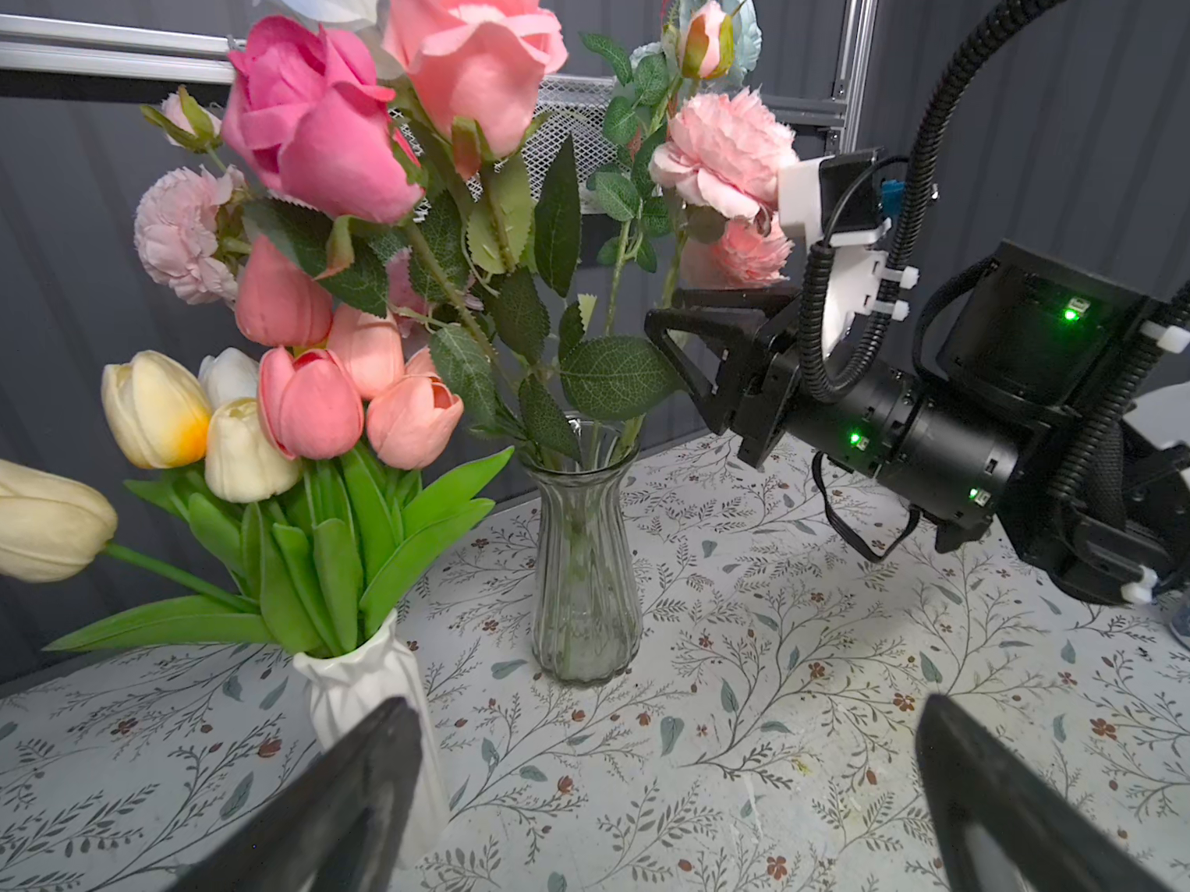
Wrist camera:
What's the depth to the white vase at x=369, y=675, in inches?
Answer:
11.3 in or so.
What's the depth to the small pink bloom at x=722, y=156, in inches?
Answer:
9.7 in or so.
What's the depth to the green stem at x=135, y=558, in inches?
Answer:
8.2 in or so.
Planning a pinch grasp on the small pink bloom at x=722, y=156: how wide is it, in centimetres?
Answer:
Approximately 6.0 cm.
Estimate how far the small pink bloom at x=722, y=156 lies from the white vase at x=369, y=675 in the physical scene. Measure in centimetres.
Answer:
Close to 31.3 cm.
